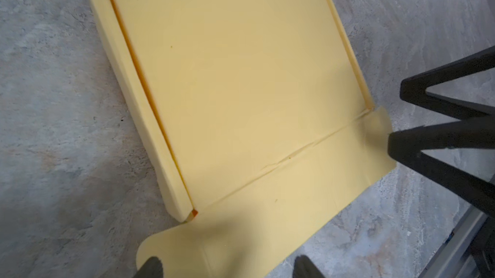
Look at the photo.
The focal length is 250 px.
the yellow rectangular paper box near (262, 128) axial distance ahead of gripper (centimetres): 5.5
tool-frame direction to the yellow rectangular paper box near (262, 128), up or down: up
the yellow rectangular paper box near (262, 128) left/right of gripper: right
